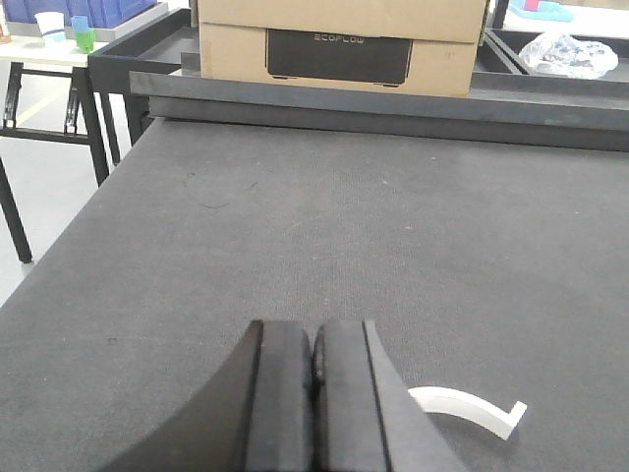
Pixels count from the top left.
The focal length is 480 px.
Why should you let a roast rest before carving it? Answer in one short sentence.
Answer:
Resting helps the meat keep more of its juices when it is cut.
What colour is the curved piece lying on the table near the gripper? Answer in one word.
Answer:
White
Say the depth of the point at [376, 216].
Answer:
25.8 inches
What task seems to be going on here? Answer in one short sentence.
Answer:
The gripper may be about to pick up the curved white piece from the table.
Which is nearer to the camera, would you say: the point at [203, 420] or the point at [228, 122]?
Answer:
the point at [203, 420]
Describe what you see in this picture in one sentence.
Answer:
A dark gripper reaches over a dark grey tabletop with a curved white piece lying on it, and a cardboard box and other tables are in the background.
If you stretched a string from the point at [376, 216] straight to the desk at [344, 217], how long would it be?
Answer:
1.8 inches
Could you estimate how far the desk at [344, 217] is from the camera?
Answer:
25.6 inches
